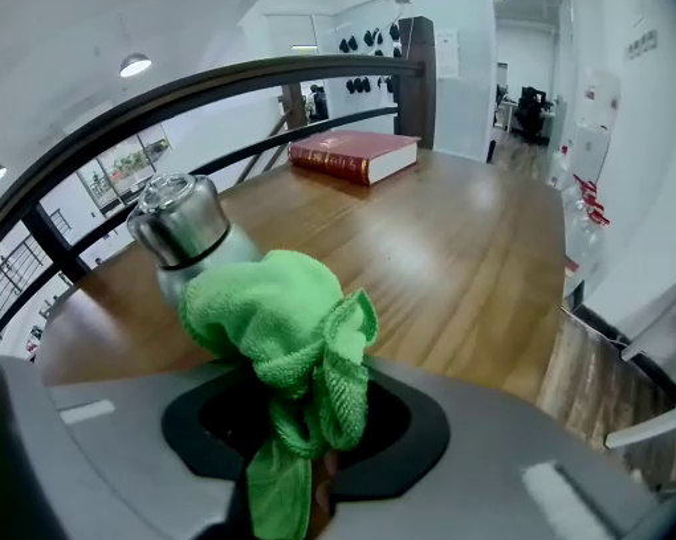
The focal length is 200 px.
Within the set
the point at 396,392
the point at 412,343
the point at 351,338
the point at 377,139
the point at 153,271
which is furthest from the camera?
the point at 377,139

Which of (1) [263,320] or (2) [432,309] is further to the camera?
(2) [432,309]

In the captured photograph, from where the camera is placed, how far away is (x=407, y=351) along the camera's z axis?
148 millimetres

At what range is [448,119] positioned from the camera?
7.224ft

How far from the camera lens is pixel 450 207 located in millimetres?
273

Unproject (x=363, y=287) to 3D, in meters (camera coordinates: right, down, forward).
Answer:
(0.025, 0.017, 0.193)

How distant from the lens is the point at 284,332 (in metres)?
0.082

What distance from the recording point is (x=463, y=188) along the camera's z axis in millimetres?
308

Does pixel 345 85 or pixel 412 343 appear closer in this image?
pixel 412 343

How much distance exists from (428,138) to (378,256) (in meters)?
1.243

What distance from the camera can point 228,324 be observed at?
8.2 cm

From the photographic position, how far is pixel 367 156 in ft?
1.003

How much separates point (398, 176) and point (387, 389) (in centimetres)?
37.4

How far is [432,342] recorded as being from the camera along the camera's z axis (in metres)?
0.151

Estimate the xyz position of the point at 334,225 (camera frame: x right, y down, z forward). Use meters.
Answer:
(-0.004, -0.060, 0.266)

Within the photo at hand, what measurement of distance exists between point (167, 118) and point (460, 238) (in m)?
0.619

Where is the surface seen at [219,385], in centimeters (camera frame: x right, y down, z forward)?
(-4.4, 4.6, 6.4)

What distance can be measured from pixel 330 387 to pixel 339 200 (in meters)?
0.285

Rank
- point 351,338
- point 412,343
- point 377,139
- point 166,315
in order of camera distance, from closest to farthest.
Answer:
point 351,338
point 412,343
point 166,315
point 377,139

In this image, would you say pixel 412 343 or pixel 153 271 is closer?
pixel 412 343

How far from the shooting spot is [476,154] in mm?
2255

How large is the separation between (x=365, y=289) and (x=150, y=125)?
0.561 metres

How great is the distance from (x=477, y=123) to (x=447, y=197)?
2953 mm
